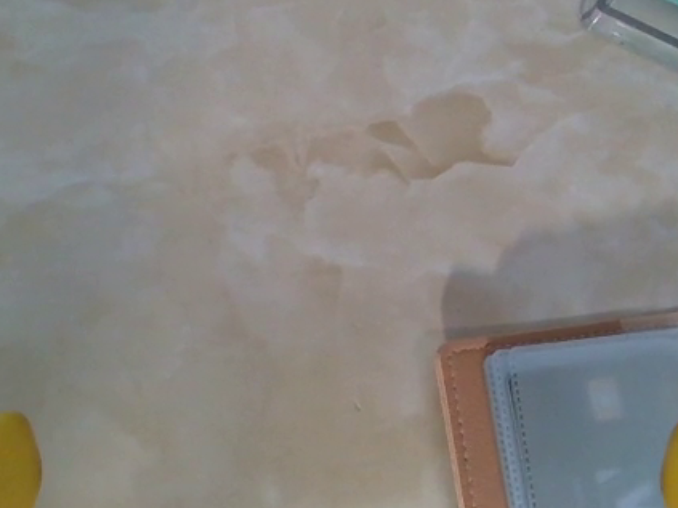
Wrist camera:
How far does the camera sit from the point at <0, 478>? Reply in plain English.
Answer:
The point at <0, 478> has a depth from the camera of 8.7 cm.
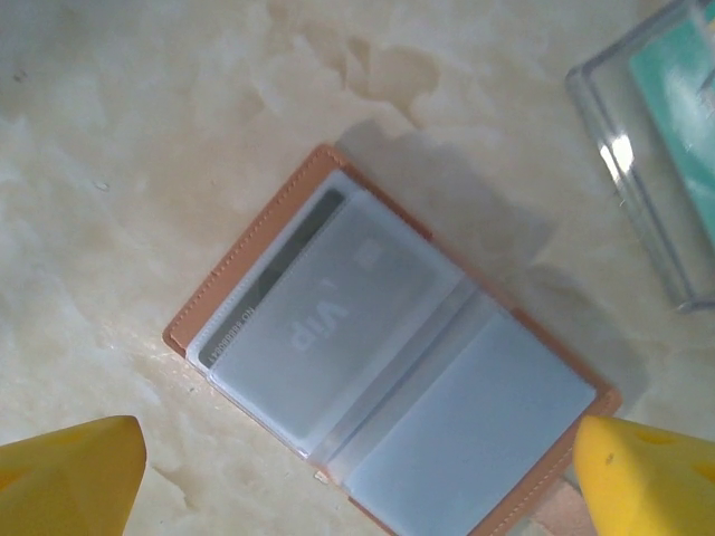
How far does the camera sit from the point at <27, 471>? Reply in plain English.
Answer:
The point at <27, 471> has a depth from the camera of 6.7 cm.
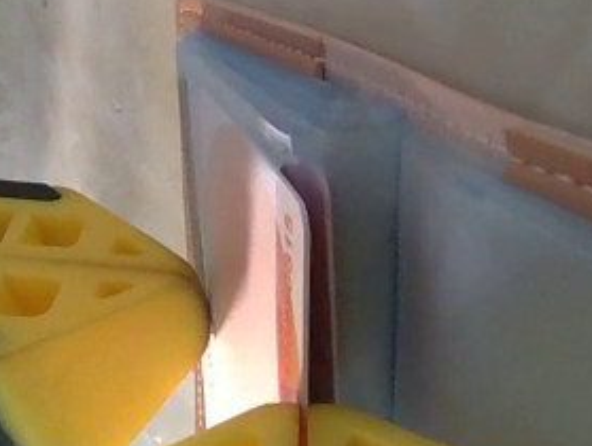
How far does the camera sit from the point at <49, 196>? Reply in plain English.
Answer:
The point at <49, 196> has a depth from the camera of 16.1 cm.
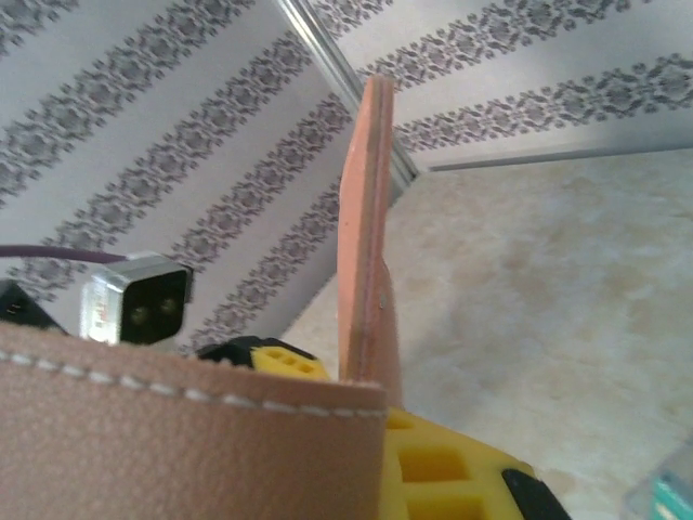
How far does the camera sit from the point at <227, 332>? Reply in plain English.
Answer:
The point at <227, 332> has a depth from the camera of 78.1 cm.
